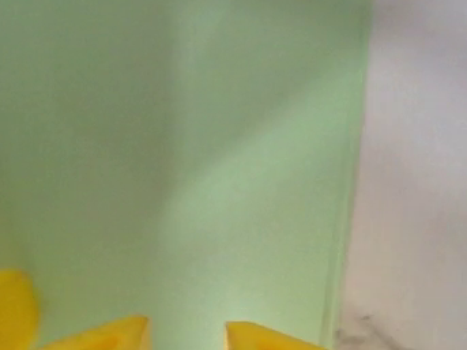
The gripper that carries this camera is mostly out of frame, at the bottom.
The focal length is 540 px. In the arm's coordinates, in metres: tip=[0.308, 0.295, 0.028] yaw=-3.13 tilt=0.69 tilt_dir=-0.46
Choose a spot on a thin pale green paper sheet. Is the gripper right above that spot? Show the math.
Thin pale green paper sheet: pixel (162, 11)
Spot straight below the gripper: (233, 314)
Gap right in the image: about -0.015 m
Gap up in the image: about 0.059 m
Image right, in the arm's axes = (cos(yaw), sin(yaw)) = (cos(-3.13), sin(-3.13)) = (-1.000, -0.012)
Image up, in the arm's axes = (-sin(yaw), cos(yaw)) = (0.012, -1.000)
Move = gap right * image right + gap up * image up = -0.015 * (-1.000, -0.012) + 0.059 * (0.012, -1.000) = (0.016, -0.059) m
Target = tip + move = (0.308, 0.295) + (0.016, -0.059) = (0.324, 0.236) m
Distance to move = sqrt(0.016^2 + (-0.059)^2) = 0.061 m
Lined up (within 0.02 m)? 0.061 >= 0.02, so no
